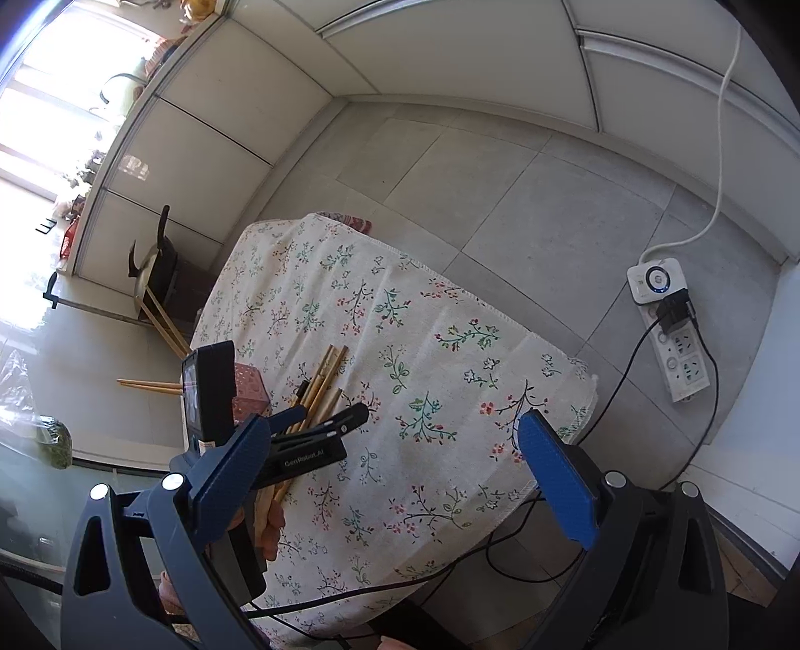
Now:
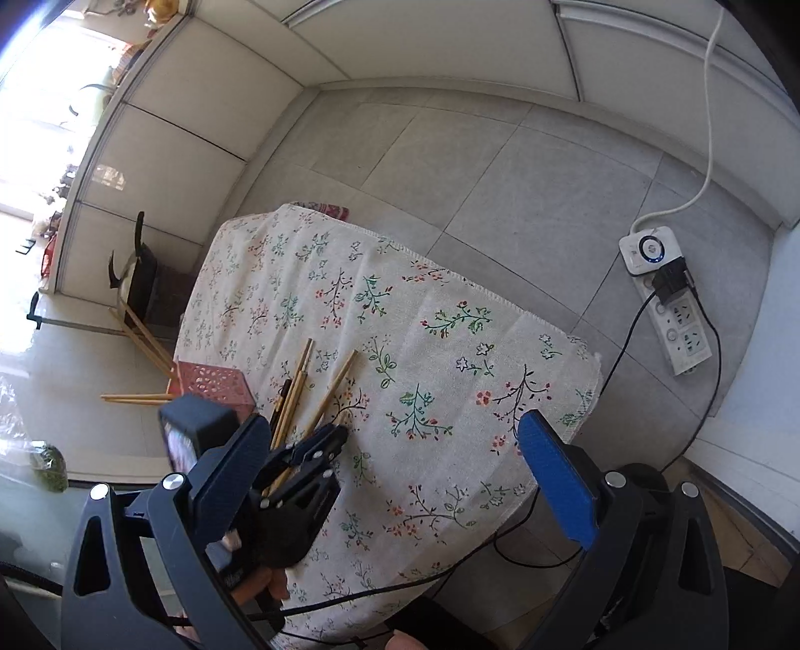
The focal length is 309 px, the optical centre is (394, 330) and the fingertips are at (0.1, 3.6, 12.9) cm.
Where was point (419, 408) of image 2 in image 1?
[427, 414]
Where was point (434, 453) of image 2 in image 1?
[438, 457]
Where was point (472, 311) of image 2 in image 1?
[482, 329]
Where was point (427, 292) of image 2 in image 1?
[443, 308]
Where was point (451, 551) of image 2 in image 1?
[446, 551]
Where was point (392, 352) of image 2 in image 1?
[406, 361]
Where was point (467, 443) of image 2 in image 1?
[469, 448]
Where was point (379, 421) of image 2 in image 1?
[388, 424]
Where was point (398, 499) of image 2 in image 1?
[400, 498]
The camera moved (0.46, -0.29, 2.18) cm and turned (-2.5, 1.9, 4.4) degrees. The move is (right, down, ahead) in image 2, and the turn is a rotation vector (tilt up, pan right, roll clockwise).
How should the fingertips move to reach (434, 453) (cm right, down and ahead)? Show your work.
In image 1: (438, 457)
Lens distortion: small
With the camera's turn undone = (438, 457) rotated by (2.5, -1.9, -4.4) degrees = (436, 438)
Shift in y = 438 - 453 = -15 px
Pixels from centre = 438 - 330 = 108 px
Depth = (focal length × move down - pixels from centre × move ahead) / shift = (309 × (-0.29) - 108 × 2.18) / (-15) = (-89.61 - 235.44) / (-15) = -325.05 / (-15) = 21.7 cm
Right of the camera ≈ 3.0 cm
Down from the camera ≈ 9.2 cm
Offset = (right, down, depth) - fingertips = (3.0, 9.2, 21.7) - (0.1, 3.6, 12.9) = (2.9, 5.6, 8.8) cm
Between the fingers? no
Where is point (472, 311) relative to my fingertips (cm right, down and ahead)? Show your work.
In image 1: (482, 329)
Lens distortion: small
With the camera's turn undone = (482, 329) rotated by (2.5, -1.9, -4.4) degrees = (470, 309)
Shift in x = 470 - 472 = -2 px, too small to triangulate
Estimated depth ≈ 22.4 cm
Right of the camera = (x - centre x) × depth / focal length = (472 - 394) × 22.4 / 309 = 5.7 cm
Down from the camera = (y - centre y) × depth / focal length = (311 - 330) × 22.4 / 309 = -1.4 cm
Offset = (right, down, depth) - fingertips = (5.7, -1.4, 22.4) - (0.1, 3.6, 12.9) = (5.6, -5.0, 9.5) cm
Between the fingers? no
